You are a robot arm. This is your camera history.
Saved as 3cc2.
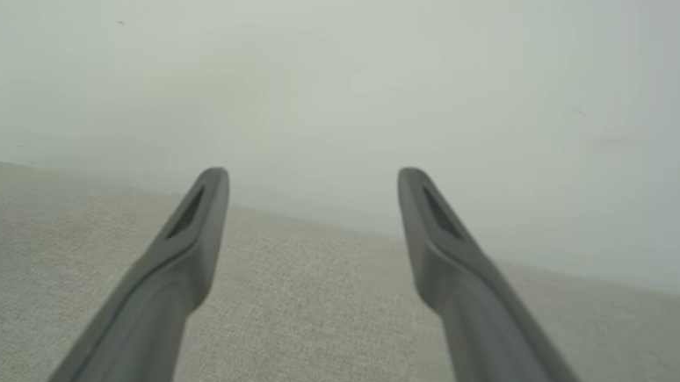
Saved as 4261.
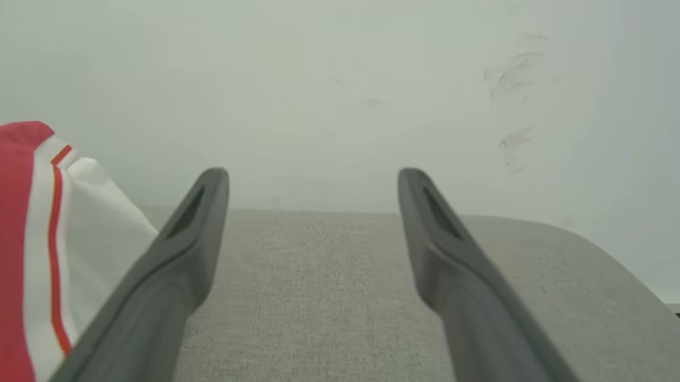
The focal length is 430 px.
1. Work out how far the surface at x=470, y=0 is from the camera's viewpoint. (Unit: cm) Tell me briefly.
Approximately 53.5 centimeters.
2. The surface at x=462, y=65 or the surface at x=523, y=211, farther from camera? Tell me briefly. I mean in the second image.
It would be the surface at x=523, y=211.
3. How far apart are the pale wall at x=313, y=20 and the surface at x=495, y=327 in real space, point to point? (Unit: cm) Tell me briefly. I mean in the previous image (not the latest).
About 49.9 centimeters, straight-line.
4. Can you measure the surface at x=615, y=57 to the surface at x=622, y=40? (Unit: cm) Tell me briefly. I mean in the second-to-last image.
Roughly 1.8 centimeters.
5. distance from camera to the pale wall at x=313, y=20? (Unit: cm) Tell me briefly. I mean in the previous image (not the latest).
About 50.9 centimeters.
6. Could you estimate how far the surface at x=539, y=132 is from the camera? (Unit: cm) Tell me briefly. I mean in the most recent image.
That's 62.6 centimeters.
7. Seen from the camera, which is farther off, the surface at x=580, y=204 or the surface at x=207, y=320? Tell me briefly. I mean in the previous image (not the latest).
The farther one is the surface at x=580, y=204.
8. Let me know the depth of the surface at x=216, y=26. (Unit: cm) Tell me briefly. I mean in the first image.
Maybe 54.2 centimeters.
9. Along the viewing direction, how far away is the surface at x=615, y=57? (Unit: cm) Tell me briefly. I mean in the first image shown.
Close to 45.1 centimeters.
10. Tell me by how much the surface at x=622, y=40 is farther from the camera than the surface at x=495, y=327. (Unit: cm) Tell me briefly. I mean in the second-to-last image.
By about 37.2 centimeters.
